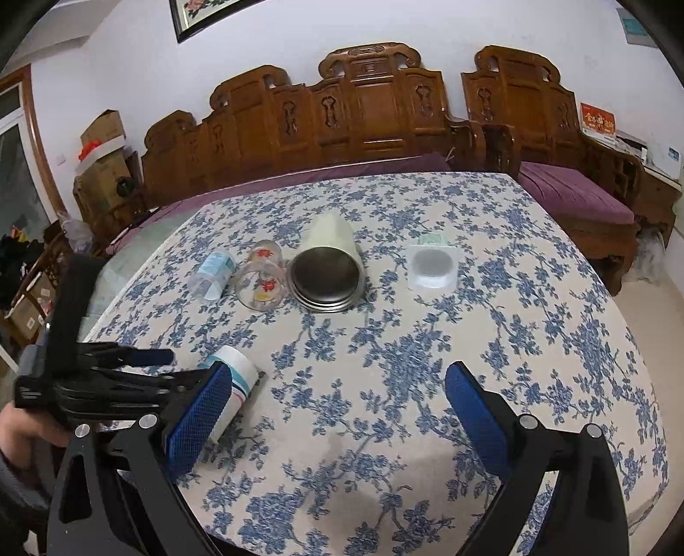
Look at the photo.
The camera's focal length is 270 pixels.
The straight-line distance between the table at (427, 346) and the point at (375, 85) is 1.34 m.
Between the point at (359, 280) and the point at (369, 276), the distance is 0.07 m.
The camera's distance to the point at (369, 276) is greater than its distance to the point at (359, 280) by 0.06 m.
